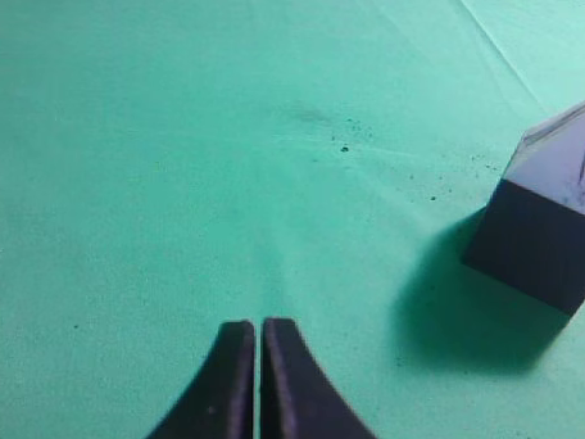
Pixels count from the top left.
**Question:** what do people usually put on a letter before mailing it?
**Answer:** a postage stamp

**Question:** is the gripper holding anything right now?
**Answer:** no, nothing

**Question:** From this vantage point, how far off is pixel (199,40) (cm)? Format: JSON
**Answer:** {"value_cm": 49.3}

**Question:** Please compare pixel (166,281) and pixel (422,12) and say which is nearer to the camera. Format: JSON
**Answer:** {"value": "pixel (166,281)"}

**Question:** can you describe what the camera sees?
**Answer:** there's a mostly bare green surface with a few dark specks and faint creases. a dark boxy object with a paler top is cut off at the right edge and casts a shadow. two dark gripper fingers poke in from the bottom.

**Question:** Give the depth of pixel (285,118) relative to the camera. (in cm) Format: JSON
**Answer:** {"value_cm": 43.4}

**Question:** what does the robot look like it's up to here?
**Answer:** maybe reaching for something, hard to tell

